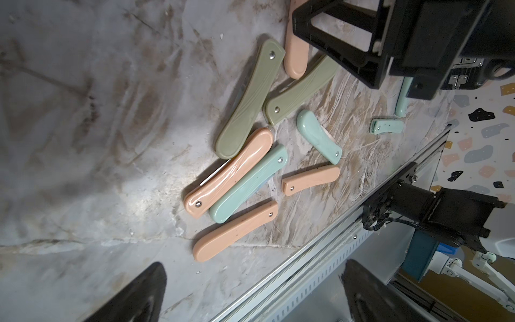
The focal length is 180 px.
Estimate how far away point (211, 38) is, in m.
0.127
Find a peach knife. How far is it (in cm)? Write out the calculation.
Position in the image: (220, 238)
Edges: (193, 255), (277, 203)
Size in the image = √((277 − 193)² + (255 − 203)²) = 99 px
True size ≈ 9.7 cm
Depth = focal length × true size ÷ size in the image = 180 × 9.7 ÷ 99 = 17.6 cm
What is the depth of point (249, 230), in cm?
19.4
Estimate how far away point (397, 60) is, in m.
0.100
